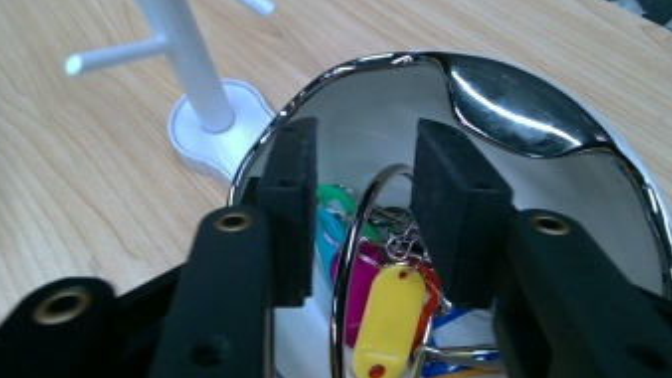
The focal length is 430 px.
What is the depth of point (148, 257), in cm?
22.5
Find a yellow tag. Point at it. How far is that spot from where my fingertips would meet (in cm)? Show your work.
Where the fingertips would meet: at (365, 166), depth ~ 11.2 cm
Yellow tag: at (398, 291), depth ~ 16.0 cm
Ahead = object depth - fingertip depth = 16.0 - 11.2 = 4.8 cm
Right of the fingertips ~ 1.6 cm
Down from the fingertips ~ 4.9 cm
Total distance = sqrt(ahead**2 + right**2 + down**2) = sqrt(4.8**2 + 1.6**2 + 4.9**2) = 7.0 cm
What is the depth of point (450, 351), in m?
0.16
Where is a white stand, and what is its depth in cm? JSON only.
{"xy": [221, 116], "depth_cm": 23.9}
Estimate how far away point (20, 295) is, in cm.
22.0
